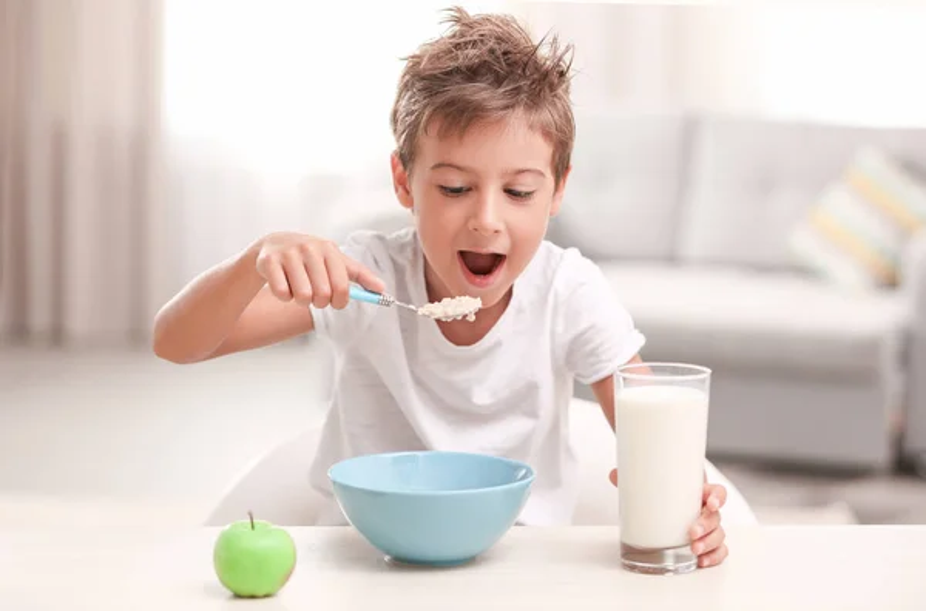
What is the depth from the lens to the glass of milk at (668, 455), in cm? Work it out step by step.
Opposite edges: (663, 362), (650, 573)
Physical size across the line of sight ≈ 18.1 cm
Size in the image = sqrt((663 - 650)^2 + (573 - 362)^2) = 211 px
Focal length ≈ 1300 px
Distance from the camera = focal length * physical size / size in the image = 1300 * 18.1 / 211 = 111.5 cm
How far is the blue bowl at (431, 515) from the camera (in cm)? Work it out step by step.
Opposite edges: (328, 476), (535, 476)
Physical size across the line of sight ≈ 17.6 cm
Size in the image = 535 - 328 = 207 px
Distance from the camera = focal length * physical size / size in the image = 1300 * 17.6 / 207 = 110.5 cm
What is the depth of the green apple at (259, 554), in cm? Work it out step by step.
Opposite edges: (251, 511), (251, 598)
Physical size across the line of sight ≈ 6.9 cm
Size in the image = 598 - 511 = 87 px
Distance from the camera = focal length * physical size / size in the image = 1300 * 6.9 / 87 = 103.1 cm
